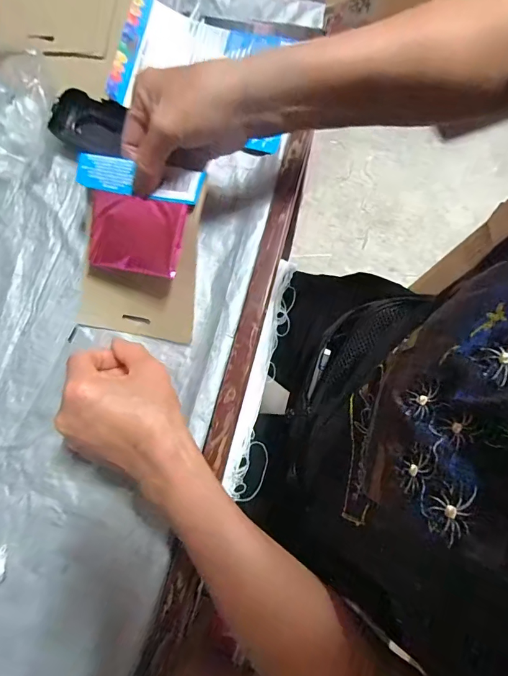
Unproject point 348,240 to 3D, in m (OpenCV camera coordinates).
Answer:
(0.269, -0.280, 1.123)

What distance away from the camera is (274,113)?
295 mm

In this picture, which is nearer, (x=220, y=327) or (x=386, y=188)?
(x=220, y=327)

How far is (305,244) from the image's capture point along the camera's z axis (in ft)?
3.666

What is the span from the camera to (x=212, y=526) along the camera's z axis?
27.1cm

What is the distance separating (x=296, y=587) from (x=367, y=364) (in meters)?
0.225

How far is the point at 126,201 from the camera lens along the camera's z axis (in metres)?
0.339

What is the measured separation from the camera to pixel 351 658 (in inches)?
9.64

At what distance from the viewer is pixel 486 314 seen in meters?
0.228

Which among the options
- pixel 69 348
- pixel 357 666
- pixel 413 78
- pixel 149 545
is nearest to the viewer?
pixel 357 666

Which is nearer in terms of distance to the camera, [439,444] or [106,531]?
[439,444]

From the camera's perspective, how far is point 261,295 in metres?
0.367

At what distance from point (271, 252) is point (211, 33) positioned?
0.784 ft

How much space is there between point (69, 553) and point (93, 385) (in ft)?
0.539

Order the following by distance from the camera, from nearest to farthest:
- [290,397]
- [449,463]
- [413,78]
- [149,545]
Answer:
[449,463] → [413,78] → [149,545] → [290,397]

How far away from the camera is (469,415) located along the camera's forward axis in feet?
0.704

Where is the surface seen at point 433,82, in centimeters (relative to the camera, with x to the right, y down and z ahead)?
(13.2, -18.7, 28.8)

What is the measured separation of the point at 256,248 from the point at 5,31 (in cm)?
34.8

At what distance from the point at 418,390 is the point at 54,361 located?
31.8 cm

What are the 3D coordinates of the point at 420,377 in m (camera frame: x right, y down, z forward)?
(0.107, 0.025, 0.251)

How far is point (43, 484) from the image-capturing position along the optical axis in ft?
1.146

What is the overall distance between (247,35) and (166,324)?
303 mm

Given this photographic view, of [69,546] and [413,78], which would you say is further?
[69,546]
